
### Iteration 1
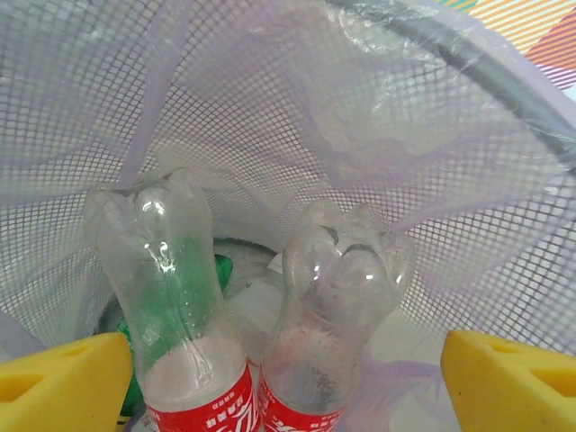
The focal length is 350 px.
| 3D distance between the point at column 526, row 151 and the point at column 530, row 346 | 2 in. |
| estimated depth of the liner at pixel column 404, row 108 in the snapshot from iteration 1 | 4 in. |

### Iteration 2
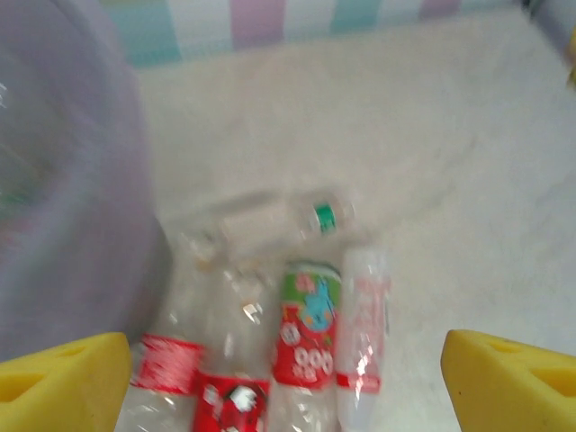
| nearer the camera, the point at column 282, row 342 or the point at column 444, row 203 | The point at column 282, row 342. |

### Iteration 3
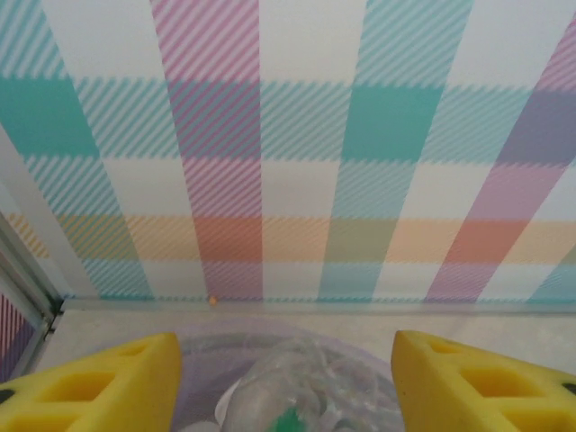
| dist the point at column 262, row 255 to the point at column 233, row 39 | 11 in. |
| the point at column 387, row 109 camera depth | 14 in. |
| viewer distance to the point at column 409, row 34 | 12 in. |
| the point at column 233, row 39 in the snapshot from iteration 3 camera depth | 12 in. |
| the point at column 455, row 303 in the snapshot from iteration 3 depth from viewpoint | 22 in. |
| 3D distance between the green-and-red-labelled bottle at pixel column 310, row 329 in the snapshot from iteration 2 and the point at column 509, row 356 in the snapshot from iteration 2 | 11 in. |
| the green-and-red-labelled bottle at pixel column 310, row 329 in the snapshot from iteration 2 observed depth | 13 in. |
